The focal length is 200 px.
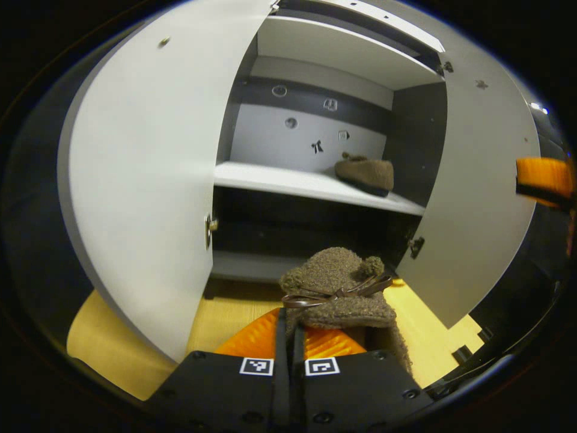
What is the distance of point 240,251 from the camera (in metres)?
0.416

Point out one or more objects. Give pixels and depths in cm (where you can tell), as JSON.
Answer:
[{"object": "shoe cabinet", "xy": [416, 138], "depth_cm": 40.5}, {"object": "wooden floor", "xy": [110, 343]}]

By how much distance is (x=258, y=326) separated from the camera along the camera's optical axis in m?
0.100

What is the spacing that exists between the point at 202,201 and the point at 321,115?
47.3 cm

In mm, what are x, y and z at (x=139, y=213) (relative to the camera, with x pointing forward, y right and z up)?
(106, -106, 3)

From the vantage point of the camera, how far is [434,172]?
1.150 feet

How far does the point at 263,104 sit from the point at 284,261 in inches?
19.65

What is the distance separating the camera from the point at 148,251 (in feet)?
0.399

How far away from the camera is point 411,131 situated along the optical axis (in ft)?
1.392

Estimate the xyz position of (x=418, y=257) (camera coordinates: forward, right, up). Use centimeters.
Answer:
(36.1, 30.0, -10.4)

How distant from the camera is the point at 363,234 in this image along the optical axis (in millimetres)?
622

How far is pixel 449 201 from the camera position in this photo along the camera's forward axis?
295 millimetres

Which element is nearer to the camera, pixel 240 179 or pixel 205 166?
pixel 205 166

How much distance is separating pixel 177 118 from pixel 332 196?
0.276 meters

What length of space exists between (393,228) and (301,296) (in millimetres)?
467

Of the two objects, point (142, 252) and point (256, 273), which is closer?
point (142, 252)

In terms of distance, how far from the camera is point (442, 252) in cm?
29.5

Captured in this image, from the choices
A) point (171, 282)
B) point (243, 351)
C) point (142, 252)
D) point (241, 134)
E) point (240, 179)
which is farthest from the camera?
point (241, 134)
